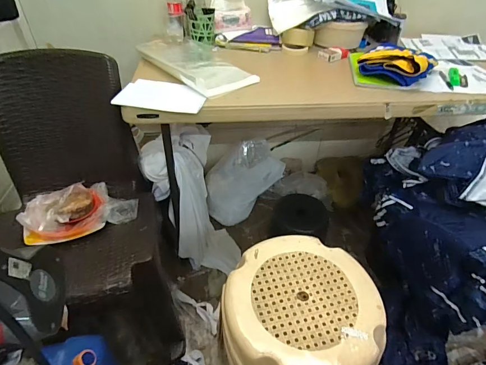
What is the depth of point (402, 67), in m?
0.905
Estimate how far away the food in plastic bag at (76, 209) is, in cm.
90.5
